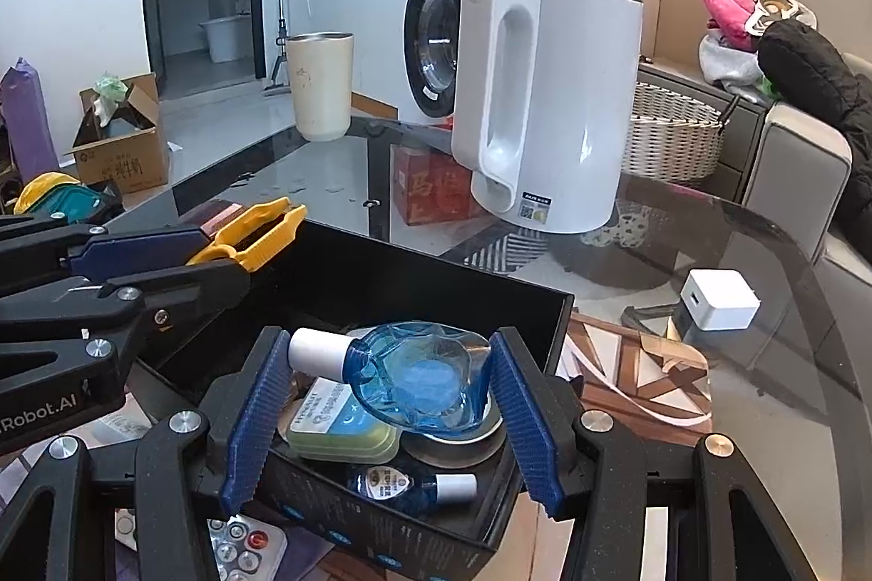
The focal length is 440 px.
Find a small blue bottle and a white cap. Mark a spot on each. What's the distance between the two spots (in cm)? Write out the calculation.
Small blue bottle: at (423, 377), depth ≈ 10.3 cm
White cap: at (316, 351), depth ≈ 11.3 cm
Gap across the image ≈ 2.8 cm
Depth gap = 11.3 - 10.3 = 1.0 cm
Distance = sqrt(gap across the image^2 + depth gap^2) = sqrt(2.8^2 + 1.0^2) = 3.0 cm
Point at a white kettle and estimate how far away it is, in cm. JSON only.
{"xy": [549, 36], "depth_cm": 28.9}
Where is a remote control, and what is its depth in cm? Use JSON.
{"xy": [248, 547], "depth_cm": 13.8}
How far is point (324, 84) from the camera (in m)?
0.491
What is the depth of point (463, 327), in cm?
20.9
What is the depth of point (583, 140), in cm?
32.4
